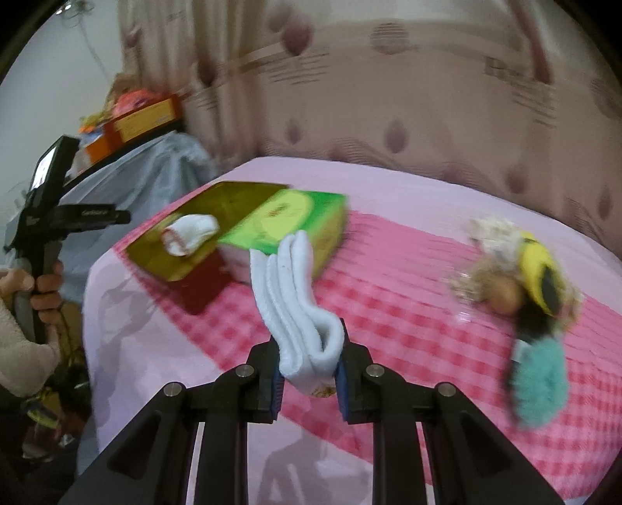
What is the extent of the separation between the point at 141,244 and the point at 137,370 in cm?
20.5

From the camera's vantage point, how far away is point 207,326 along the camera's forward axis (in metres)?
0.231

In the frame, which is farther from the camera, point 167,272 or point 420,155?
point 420,155

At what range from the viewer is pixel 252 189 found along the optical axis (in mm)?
404

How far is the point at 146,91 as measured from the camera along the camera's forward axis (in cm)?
64.9

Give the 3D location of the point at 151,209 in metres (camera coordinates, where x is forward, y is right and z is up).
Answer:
(0.780, -0.628, 0.209)

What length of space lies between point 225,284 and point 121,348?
0.537 feet

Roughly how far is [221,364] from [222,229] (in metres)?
0.250

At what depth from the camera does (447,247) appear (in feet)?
0.931

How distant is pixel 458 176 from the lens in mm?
414

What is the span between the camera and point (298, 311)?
0.329 ft

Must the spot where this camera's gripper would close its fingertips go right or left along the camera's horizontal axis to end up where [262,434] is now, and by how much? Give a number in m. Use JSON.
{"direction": "left", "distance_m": 0.037}

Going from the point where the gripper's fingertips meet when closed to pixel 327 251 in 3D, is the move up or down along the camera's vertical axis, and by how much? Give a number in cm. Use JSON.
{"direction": "up", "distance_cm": 4.9}

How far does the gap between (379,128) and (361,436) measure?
0.547 meters

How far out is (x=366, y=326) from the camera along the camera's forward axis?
0.705 feet

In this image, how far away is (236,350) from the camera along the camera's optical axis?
0.675ft

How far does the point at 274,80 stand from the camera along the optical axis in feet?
1.636

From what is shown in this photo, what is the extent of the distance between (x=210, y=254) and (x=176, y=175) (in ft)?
2.546

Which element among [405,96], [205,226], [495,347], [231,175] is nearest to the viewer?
[495,347]

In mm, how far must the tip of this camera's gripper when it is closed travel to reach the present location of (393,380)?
65

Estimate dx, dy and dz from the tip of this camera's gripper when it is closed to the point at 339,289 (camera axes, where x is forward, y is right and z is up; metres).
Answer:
(0.123, 0.030, 0.009)

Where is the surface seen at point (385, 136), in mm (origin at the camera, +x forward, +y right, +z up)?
(464, 169, 284)

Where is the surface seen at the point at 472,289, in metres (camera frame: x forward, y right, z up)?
(0.211, 0.171, -0.028)

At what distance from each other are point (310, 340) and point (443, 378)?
147mm

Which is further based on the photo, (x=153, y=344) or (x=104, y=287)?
(x=104, y=287)

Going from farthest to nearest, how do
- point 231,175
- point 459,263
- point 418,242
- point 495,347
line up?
point 231,175, point 418,242, point 459,263, point 495,347
